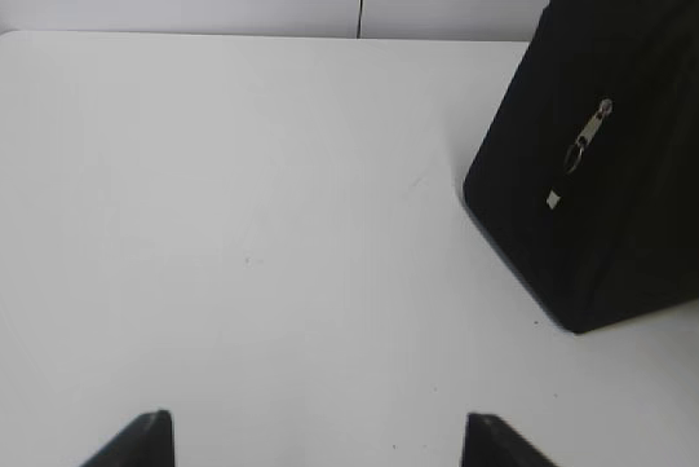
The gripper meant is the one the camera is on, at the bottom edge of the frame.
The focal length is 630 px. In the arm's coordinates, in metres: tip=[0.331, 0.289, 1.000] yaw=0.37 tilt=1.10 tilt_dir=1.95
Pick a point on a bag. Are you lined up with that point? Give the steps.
Bag: pixel (587, 188)
Where the gripper would land, going straight down: below the picture
Offset right in the picture: about 0.166 m
Offset up in the picture: about 0.250 m
Picture right, in the arm's axes = (cos(yaw), sin(yaw)) = (cos(0.37), sin(0.37)) = (0.932, 0.362)
Picture up, in the arm's axes = (-sin(yaw), cos(yaw)) = (-0.362, 0.932)
Move = offset right * picture right + offset up * picture up = 0.166 * (0.932, 0.362) + 0.250 * (-0.362, 0.932) = (0.064, 0.293) m
Target = tip + move = (0.331, 0.289) + (0.064, 0.293) = (0.395, 0.582) m
Length of the move = sqrt(0.064^2 + 0.293^2) = 0.300 m
Lined up (within 0.02 m)? 0.300 >= 0.02, so no
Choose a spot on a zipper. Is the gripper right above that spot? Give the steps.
Zipper: pixel (593, 126)
Where the gripper would land, going straight down: below the picture
Offset right in the picture: about 0.164 m
Offset up in the picture: about 0.268 m
Picture right, in the arm's axes = (cos(yaw), sin(yaw)) = (cos(0.37), sin(0.37)) = (0.932, 0.362)
Picture up, in the arm's axes = (-sin(yaw), cos(yaw)) = (-0.362, 0.932)
Move = offset right * picture right + offset up * picture up = 0.164 * (0.932, 0.362) + 0.268 * (-0.362, 0.932) = (0.056, 0.309) m
Target = tip + move = (0.331, 0.289) + (0.056, 0.309) = (0.387, 0.598) m
Length of the move = sqrt(0.056^2 + 0.309^2) = 0.314 m
Lined up (within 0.02 m)? 0.314 >= 0.02, so no
